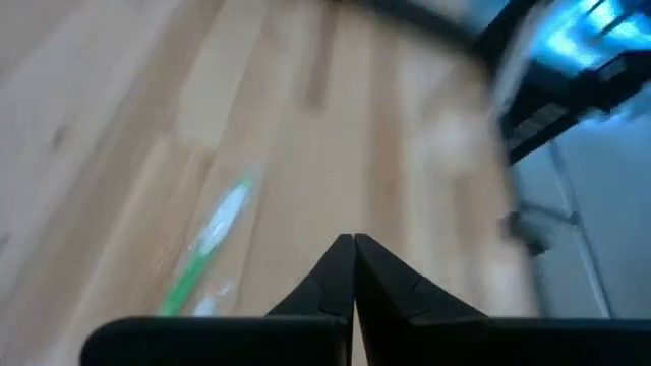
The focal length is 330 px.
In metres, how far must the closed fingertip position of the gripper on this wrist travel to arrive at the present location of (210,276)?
0.144

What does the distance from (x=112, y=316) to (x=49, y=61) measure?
19.9 centimetres

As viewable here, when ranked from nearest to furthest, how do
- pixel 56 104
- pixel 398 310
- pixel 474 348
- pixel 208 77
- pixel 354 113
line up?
pixel 474 348, pixel 398 310, pixel 56 104, pixel 208 77, pixel 354 113

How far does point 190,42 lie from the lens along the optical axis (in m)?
0.306

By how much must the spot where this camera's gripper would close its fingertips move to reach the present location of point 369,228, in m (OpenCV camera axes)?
(0.025, 0.017, 0.170)

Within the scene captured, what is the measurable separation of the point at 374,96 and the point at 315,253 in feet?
0.649

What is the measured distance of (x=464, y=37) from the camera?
48.1cm

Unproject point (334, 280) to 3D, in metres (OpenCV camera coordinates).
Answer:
(0.001, 0.020, 0.071)

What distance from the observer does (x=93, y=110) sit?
241mm

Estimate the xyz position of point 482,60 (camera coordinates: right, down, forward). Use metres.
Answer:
(0.234, -0.190, 0.494)

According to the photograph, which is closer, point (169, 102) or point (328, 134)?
point (169, 102)

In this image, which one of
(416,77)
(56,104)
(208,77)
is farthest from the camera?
(416,77)

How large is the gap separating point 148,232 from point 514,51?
492 mm

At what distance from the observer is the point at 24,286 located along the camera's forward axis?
0.180 meters

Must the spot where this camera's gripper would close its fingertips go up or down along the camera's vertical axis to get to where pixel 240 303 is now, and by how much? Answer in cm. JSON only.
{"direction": "down", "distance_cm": 5.8}

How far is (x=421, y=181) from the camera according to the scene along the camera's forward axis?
32.7 centimetres

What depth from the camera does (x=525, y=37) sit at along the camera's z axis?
0.437 meters

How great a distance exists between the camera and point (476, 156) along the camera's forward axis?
14.89 inches

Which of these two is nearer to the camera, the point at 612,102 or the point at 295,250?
the point at 295,250

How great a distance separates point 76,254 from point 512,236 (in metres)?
0.369

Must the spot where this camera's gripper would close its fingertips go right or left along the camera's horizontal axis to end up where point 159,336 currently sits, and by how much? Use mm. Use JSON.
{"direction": "left", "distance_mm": 28}

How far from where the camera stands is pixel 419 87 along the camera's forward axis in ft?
1.316

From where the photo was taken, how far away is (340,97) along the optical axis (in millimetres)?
343

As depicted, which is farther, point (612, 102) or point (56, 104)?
point (612, 102)

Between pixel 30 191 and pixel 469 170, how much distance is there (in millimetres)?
377

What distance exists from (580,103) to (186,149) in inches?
23.97

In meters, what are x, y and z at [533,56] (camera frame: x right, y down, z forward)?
(0.281, -0.177, 0.444)
